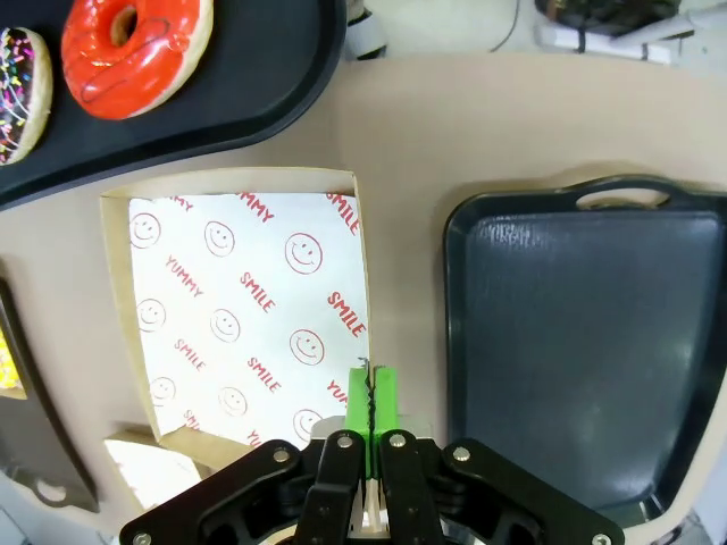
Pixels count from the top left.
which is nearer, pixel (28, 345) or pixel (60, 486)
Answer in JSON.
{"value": "pixel (28, 345)"}

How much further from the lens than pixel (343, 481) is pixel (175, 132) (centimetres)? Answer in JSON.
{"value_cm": 18.2}

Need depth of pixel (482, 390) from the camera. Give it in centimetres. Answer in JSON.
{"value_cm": 33.4}

